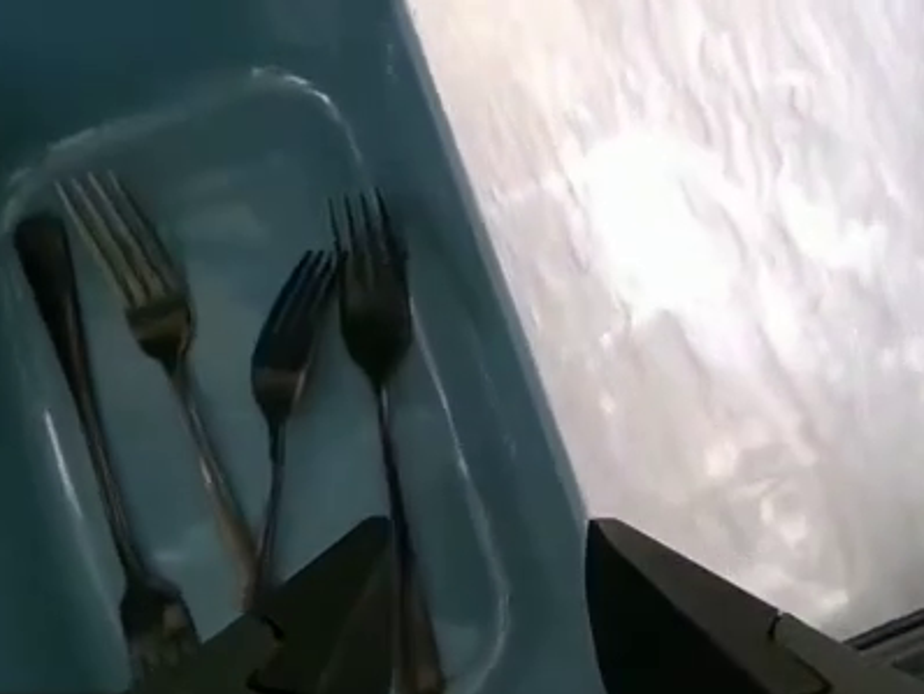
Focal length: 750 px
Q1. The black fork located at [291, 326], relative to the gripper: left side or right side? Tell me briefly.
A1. That's left.

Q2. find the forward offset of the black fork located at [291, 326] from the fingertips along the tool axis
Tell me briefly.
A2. About 0.164 meters, forward only.

